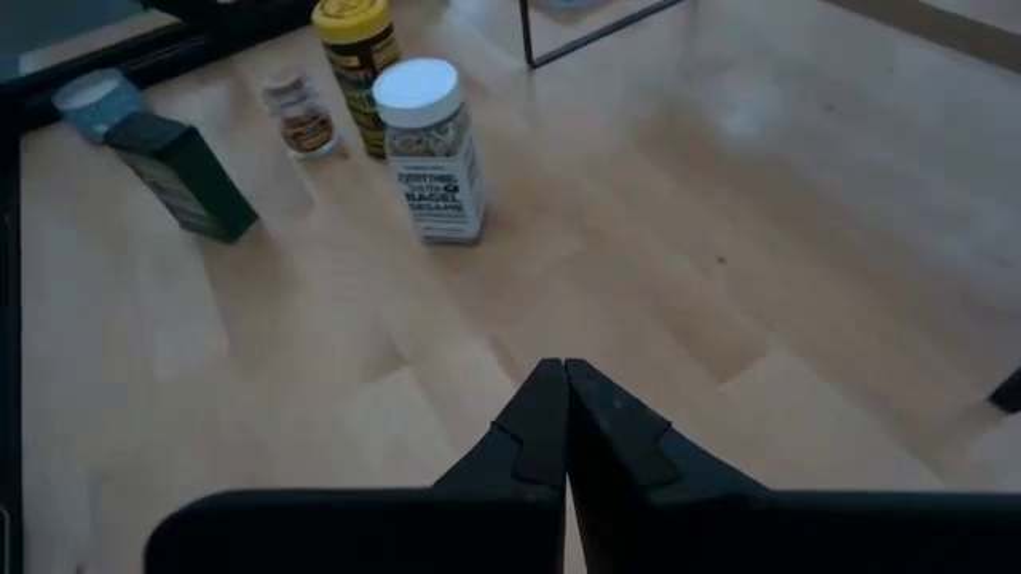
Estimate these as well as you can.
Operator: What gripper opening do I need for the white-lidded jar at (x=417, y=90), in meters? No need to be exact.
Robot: I'd put it at 0.05 meters.
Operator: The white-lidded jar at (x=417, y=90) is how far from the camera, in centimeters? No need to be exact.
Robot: 26 centimeters from the camera.
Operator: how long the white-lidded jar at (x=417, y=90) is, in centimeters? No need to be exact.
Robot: I'd say 11 centimeters.
